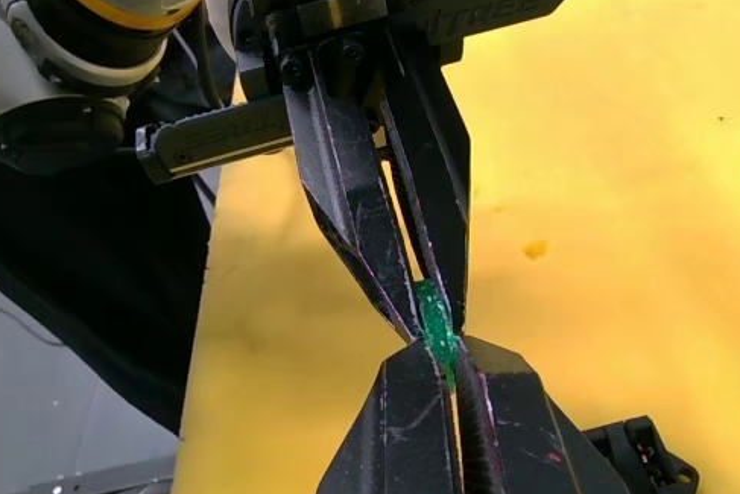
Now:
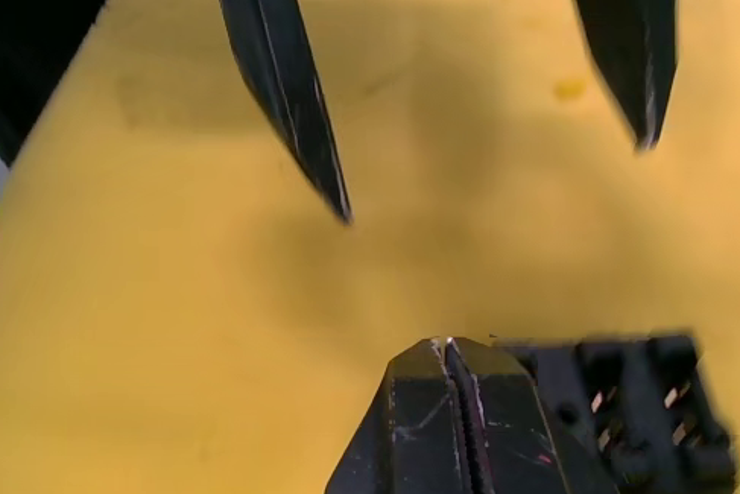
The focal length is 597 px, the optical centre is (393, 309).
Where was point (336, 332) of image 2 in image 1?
hidden
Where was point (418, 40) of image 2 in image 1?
hidden
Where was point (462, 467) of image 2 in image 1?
on the gripper
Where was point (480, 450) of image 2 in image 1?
on the gripper
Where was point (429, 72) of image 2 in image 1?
hidden
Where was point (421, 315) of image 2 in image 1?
hidden
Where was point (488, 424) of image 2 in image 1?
on the gripper
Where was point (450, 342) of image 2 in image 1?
on the gripper
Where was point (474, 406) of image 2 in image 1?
on the gripper
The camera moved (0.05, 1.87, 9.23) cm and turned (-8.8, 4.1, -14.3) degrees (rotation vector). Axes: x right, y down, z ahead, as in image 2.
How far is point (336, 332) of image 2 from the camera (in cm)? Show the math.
Same point in image 1: hidden, so can't triangulate
Depth ≈ 15.8 cm
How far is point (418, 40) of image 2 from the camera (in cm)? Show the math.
Same point in image 1: hidden, so can't triangulate
Depth ≈ 22.1 cm
